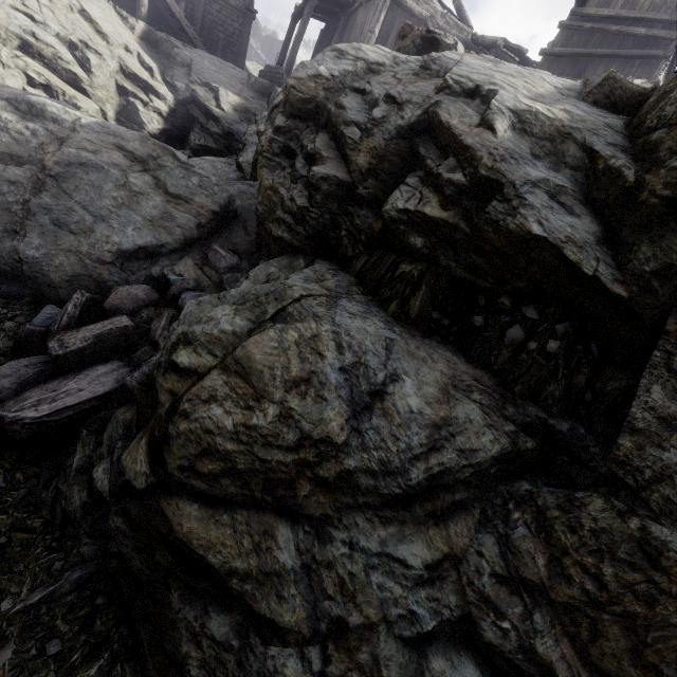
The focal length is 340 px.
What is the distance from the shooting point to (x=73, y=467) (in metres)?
3.81

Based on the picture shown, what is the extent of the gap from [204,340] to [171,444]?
0.94 m

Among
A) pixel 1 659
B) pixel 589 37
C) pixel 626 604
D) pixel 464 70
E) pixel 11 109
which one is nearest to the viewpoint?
pixel 626 604

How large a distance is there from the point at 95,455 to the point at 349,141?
199 inches

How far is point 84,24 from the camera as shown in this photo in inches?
460

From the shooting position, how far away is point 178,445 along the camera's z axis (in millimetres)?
2674

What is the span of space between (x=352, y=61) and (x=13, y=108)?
257 inches

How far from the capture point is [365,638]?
2.38 metres

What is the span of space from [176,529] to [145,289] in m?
4.50

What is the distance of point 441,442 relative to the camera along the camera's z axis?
2891 millimetres

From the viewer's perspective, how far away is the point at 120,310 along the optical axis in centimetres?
554

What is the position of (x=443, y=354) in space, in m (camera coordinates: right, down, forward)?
(1.09, 0.17, 3.52)

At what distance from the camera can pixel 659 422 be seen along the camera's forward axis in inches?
106

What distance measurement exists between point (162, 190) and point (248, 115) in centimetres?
1090

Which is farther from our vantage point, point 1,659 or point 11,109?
point 11,109

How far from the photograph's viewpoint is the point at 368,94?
511cm

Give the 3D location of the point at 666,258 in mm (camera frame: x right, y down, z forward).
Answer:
(2577, -627, 2656)

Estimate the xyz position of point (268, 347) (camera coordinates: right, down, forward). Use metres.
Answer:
(-0.60, 0.08, 2.90)

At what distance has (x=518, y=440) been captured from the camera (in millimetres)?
3072

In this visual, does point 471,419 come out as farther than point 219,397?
Yes

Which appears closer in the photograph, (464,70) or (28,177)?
(464,70)

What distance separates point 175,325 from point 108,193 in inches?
174

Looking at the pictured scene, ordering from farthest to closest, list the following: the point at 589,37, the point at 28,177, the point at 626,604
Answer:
the point at 589,37
the point at 28,177
the point at 626,604
